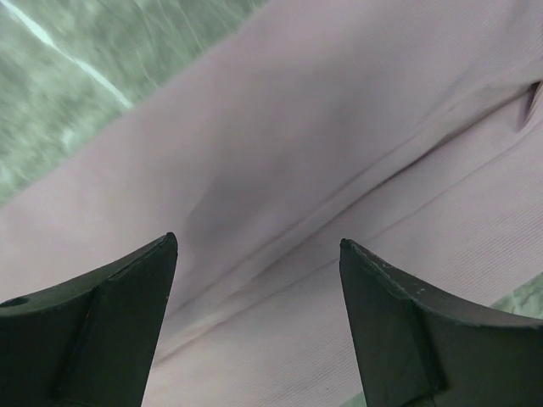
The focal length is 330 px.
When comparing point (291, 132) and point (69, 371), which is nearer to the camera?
point (69, 371)

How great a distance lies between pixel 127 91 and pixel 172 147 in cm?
3.4

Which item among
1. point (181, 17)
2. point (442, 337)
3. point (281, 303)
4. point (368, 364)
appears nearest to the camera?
point (442, 337)

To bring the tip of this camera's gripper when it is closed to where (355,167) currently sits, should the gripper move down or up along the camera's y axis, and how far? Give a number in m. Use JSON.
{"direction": "up", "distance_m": 0.037}

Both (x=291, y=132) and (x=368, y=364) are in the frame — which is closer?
(x=368, y=364)

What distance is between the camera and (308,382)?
0.19m

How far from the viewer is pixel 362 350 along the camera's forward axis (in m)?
0.11

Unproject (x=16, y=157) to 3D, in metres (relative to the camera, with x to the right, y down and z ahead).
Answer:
(-0.127, -0.024, 0.165)

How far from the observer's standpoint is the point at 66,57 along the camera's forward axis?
6.18 inches

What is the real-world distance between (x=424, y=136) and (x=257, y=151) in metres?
0.09

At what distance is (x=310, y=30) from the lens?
157 millimetres

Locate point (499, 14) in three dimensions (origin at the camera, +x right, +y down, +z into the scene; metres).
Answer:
(0.109, -0.091, 0.157)

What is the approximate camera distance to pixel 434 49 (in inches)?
6.27

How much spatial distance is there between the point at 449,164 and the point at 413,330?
0.403 ft

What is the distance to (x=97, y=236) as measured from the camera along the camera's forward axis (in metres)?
0.17

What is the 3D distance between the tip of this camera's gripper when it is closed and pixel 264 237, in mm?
25

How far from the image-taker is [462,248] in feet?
0.58

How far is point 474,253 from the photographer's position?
0.18 m

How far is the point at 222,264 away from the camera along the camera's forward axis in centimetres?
17.6

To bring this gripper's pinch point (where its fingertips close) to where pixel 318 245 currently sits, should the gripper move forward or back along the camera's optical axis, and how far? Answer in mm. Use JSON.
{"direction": "forward", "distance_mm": 26}

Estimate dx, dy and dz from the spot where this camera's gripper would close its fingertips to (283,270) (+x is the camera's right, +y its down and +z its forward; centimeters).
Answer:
(1.3, 1.7, 2.8)

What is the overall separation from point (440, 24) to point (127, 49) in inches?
5.91

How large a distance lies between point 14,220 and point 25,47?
0.09 m

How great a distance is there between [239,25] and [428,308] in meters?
0.14

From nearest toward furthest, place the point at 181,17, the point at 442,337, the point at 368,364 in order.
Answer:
the point at 442,337, the point at 368,364, the point at 181,17

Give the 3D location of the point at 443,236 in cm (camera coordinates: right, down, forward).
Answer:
(9.2, 1.7, 17.6)

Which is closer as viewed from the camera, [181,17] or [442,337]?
[442,337]
